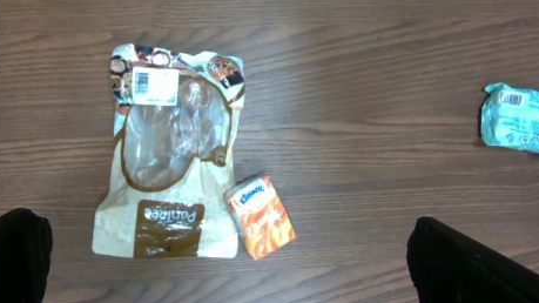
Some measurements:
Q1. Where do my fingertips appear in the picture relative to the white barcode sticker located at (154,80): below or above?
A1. Below.

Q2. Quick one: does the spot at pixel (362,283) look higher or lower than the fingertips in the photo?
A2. Lower.

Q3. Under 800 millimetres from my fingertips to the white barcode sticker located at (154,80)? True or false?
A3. True.

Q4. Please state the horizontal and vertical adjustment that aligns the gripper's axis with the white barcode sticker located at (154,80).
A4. 80 millimetres to the left, then 92 millimetres down.

